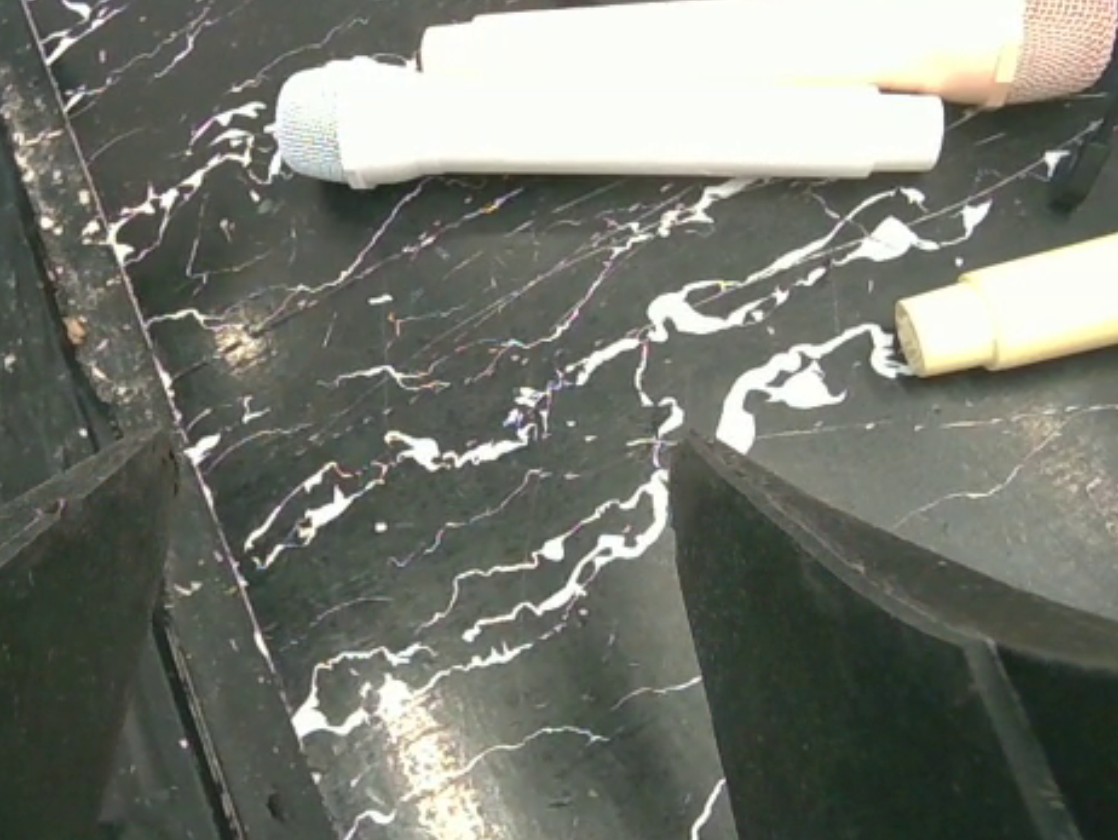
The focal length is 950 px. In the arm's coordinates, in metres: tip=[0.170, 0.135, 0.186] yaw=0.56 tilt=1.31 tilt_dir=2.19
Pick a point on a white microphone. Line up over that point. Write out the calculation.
White microphone: at (364, 124)
Spot straight below the gripper: (544, 620)
Offset right in the picture: about -0.053 m
Offset up in the picture: about 0.168 m
Picture right, in the arm's axes = (cos(yaw), sin(yaw)) = (cos(0.56), sin(0.56)) = (0.847, 0.531)
Picture up, in the arm's axes = (-sin(yaw), cos(yaw)) = (-0.531, 0.847)
Move = offset right * picture right + offset up * picture up = -0.053 * (0.847, 0.531) + 0.168 * (-0.531, 0.847) = (-0.134, 0.114) m
Goal = tip + move = (0.170, 0.135) + (-0.134, 0.114) = (0.036, 0.249) m
Length of the move = sqrt((-0.134)^2 + 0.114^2) = 0.176 m
Lined up already (within 0.02 m)? 0.176 >= 0.02, so no
